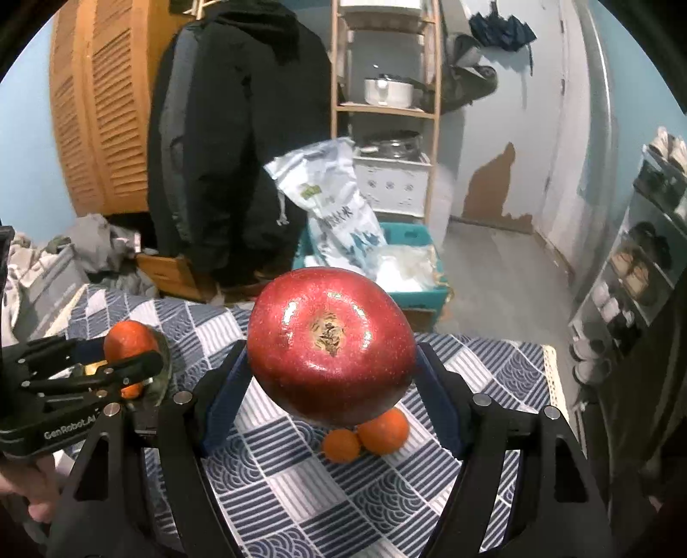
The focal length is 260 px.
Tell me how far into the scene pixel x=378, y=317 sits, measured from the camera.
9.3 cm
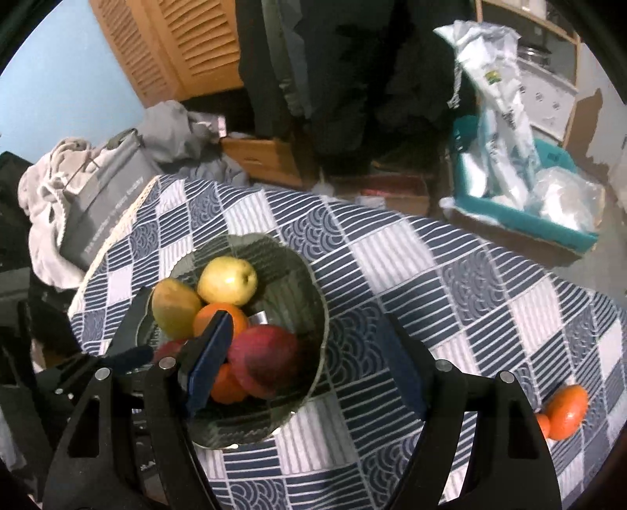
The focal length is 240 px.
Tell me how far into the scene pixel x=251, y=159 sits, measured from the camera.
81.8 cm
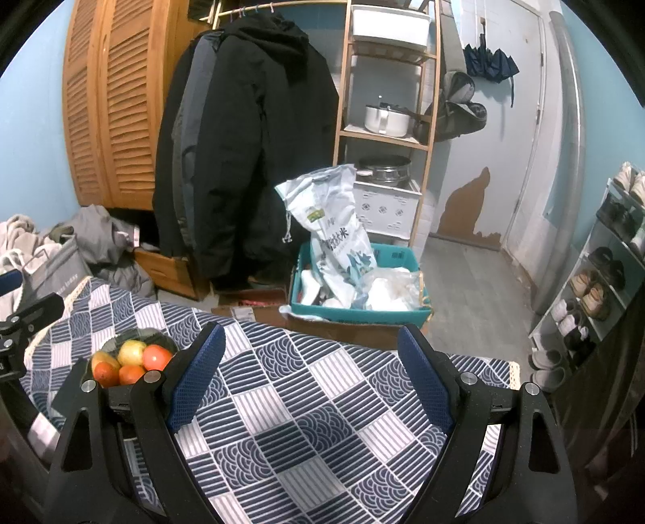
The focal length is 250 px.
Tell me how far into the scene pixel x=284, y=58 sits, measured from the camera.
51.6 cm
